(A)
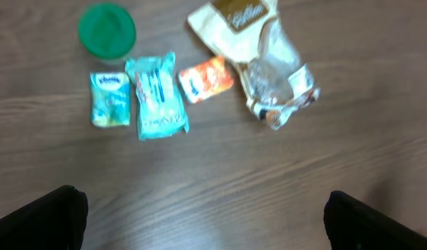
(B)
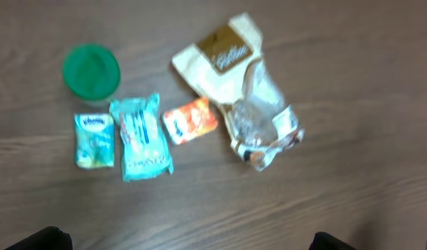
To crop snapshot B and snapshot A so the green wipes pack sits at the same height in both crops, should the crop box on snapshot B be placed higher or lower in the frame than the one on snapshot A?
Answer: lower
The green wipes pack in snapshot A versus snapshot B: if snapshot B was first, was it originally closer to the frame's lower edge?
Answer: yes
